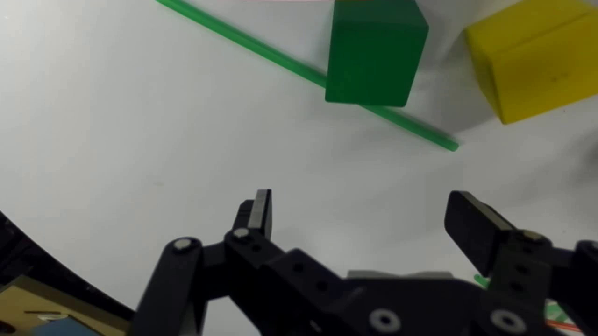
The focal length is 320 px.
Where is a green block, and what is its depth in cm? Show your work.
Pixel: (379, 26)
Opposite edges: (330, 47), (420, 55)
Apparent size = √((420 - 330)² + (55 - 47)²) = 90 px
True size ≈ 4.8 cm
Distance = focal length × true size / apparent size = 320 × 4.8 / 90 = 17.1 cm
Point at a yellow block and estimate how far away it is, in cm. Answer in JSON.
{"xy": [532, 42], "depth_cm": 16.0}
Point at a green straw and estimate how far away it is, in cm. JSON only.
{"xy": [430, 134], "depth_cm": 25.9}
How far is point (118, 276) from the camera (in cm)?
51.6
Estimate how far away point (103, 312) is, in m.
0.731
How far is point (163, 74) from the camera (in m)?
0.251
